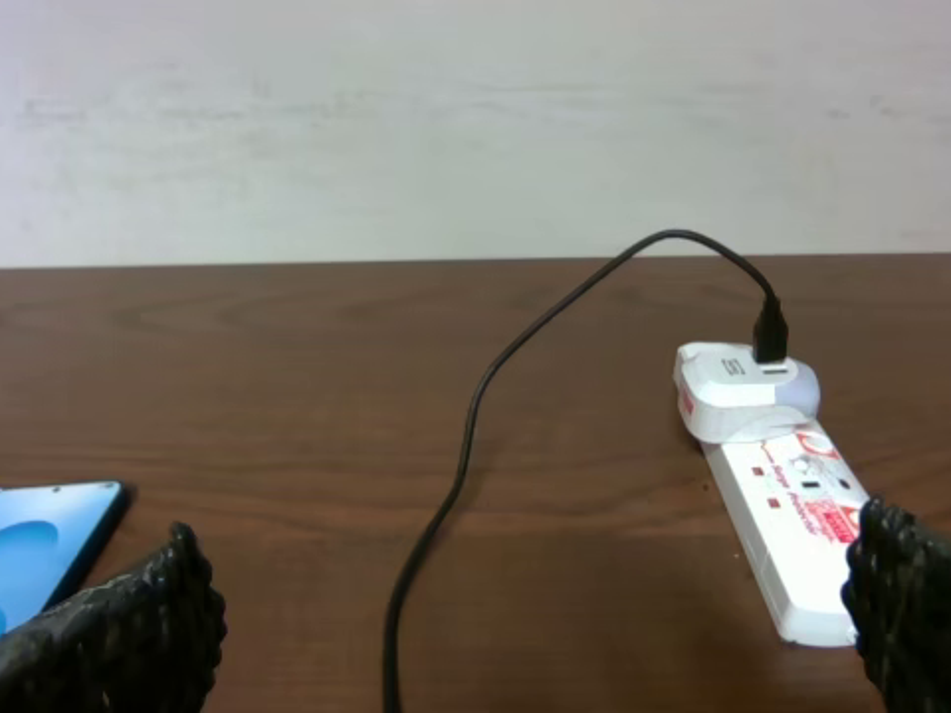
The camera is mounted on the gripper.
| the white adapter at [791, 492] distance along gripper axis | 0.182 m |
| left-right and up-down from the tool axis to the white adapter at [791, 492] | right: 0.132 m / down: 0.117 m |
